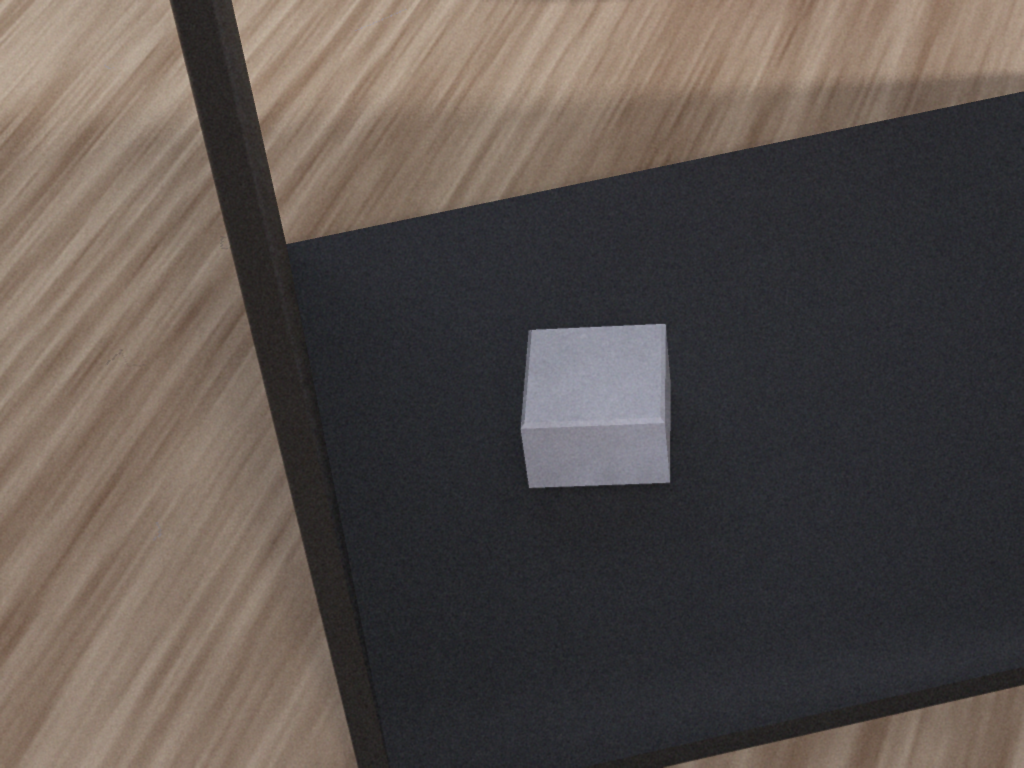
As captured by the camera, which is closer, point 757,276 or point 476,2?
point 757,276

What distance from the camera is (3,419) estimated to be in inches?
19.02

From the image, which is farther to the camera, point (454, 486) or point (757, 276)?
point (757, 276)

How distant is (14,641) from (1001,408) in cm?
20.3

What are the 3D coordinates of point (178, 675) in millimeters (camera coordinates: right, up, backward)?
(-64, -56, -420)

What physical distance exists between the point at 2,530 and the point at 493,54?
7.59 inches

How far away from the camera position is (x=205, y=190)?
0.54 metres

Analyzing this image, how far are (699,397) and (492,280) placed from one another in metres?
0.06

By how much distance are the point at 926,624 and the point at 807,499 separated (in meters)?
0.04

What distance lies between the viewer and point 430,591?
0.42 metres

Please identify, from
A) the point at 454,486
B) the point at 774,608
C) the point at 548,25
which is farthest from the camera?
the point at 548,25

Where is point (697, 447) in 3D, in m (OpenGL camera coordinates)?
(0.038, -0.013, -0.445)

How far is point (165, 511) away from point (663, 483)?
0.10 meters

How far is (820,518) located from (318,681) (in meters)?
0.10

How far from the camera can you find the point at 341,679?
35.9 centimetres

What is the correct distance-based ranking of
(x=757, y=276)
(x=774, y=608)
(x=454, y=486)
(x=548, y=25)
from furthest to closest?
(x=548, y=25)
(x=757, y=276)
(x=454, y=486)
(x=774, y=608)

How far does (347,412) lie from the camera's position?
0.47m

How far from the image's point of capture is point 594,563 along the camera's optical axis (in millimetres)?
424

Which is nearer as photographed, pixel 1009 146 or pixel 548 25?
pixel 1009 146

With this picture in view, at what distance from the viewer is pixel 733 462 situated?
0.44 m

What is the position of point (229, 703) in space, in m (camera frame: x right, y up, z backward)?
(-0.053, -0.060, -0.414)

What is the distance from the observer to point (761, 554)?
1.380 feet

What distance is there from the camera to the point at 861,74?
54.7 cm
